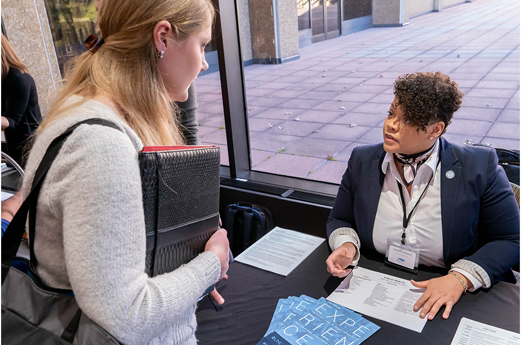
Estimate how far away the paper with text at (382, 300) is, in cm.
145.3
